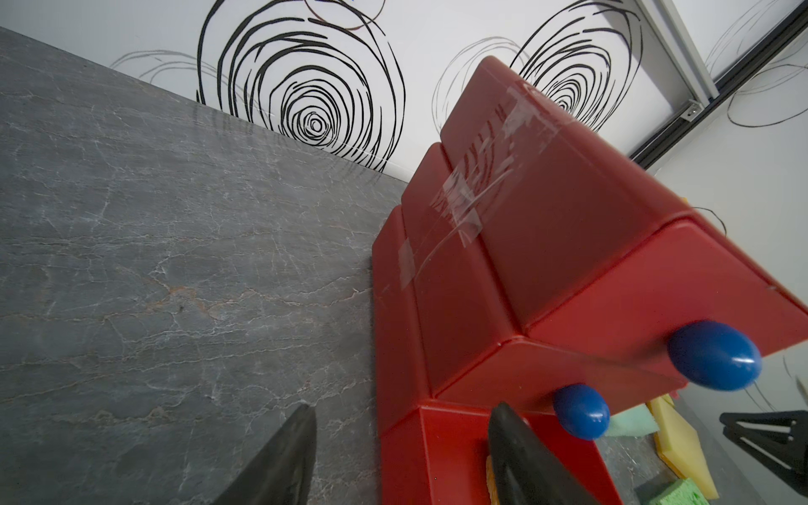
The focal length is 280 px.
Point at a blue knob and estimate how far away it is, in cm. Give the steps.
Position in the image: (713, 354)
Endpoints: (702, 385), (727, 325)
Size in pixels = √((727 − 702)² + (385 − 325)²) = 65 px
Actual size ≈ 2.8 cm
Distance from the camera = focal length × actual size ÷ size in pixels = 280 × 2.8 ÷ 65 = 12.1 cm
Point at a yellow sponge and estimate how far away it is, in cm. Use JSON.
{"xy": [680, 453], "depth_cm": 39.8}
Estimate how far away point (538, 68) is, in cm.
52.9
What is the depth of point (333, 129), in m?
0.49
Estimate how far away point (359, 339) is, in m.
0.27
